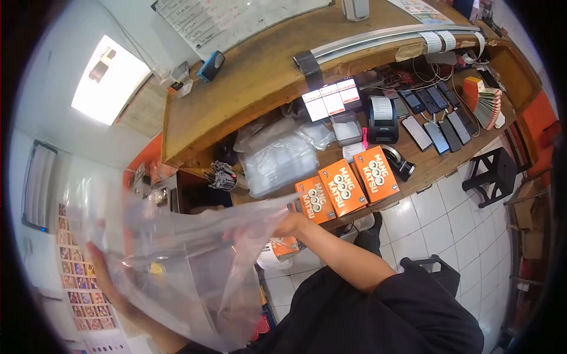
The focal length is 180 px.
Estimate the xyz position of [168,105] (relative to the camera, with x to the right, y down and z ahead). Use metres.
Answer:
(-0.506, -0.304, 0.601)

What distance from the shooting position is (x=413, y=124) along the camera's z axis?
2.089ft

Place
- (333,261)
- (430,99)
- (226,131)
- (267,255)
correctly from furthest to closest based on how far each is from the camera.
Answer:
1. (430,99)
2. (267,255)
3. (226,131)
4. (333,261)

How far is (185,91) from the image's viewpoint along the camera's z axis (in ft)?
1.83

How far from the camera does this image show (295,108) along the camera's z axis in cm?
71.9

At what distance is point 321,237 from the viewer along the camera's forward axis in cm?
35.5

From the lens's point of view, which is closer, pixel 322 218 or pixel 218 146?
pixel 322 218

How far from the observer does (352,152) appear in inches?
26.02

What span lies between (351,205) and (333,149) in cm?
28.2

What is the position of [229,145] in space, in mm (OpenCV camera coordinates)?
(-289, -158, 855)

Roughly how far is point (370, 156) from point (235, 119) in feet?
1.48

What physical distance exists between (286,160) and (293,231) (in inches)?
18.86

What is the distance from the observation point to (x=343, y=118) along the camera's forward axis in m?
0.72

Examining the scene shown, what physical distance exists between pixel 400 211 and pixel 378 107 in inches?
37.99

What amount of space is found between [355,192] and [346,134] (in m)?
0.28

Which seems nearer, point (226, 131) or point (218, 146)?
point (226, 131)

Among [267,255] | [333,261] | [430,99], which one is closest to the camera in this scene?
[333,261]

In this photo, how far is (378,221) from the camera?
48.06 inches

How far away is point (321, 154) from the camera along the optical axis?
0.76 meters

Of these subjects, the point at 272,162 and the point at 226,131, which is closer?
the point at 226,131

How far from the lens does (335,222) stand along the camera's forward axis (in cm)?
64.4

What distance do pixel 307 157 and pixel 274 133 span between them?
20.1cm

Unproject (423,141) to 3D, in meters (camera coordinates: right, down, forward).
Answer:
(0.583, -0.153, 0.610)
